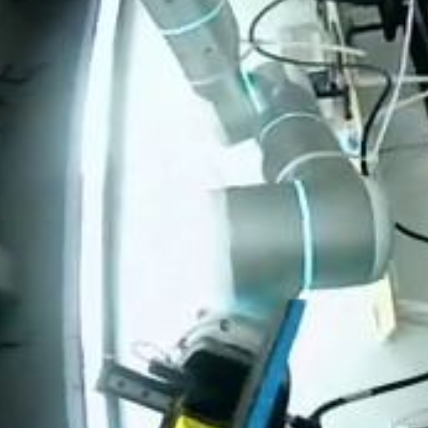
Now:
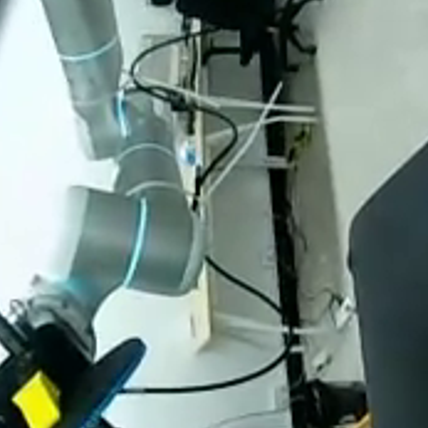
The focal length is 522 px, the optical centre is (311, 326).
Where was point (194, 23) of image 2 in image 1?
[328, 6]
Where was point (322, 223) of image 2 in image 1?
out of view
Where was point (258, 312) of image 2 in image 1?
out of view
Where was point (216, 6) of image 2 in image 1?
out of view
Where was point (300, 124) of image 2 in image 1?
out of view
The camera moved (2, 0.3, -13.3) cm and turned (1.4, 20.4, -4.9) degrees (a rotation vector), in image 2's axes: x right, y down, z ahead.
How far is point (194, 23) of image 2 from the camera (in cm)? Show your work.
Same point in image 1: (328, 6)
Lens distortion: too large to triangulate
Depth by eye ≈ 319.1 cm
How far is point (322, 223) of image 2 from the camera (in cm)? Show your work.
Same point in image 1: out of view, so can't triangulate
Depth by eye ≈ 309.3 cm
